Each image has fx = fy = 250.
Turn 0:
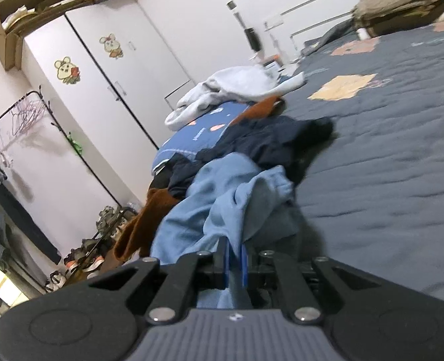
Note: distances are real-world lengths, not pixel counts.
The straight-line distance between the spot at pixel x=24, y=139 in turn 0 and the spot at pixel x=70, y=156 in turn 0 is 0.48 m.
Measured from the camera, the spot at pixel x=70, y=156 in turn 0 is 1.86 m away.
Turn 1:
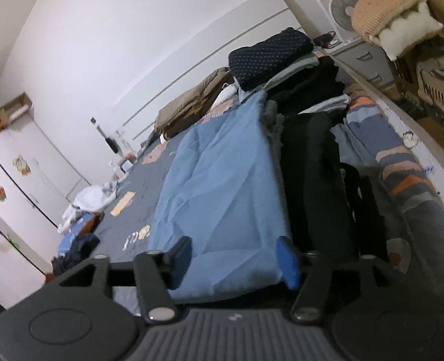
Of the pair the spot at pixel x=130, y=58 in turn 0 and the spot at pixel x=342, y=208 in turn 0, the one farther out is the spot at pixel x=130, y=58 in turn 0.
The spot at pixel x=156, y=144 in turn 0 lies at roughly 1.94 m from the camera.
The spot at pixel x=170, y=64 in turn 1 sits 1.74 m from the camera.
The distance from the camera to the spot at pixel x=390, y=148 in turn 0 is 0.33 m.
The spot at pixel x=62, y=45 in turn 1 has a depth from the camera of 1.70 m.
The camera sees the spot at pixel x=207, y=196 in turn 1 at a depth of 0.24 m.
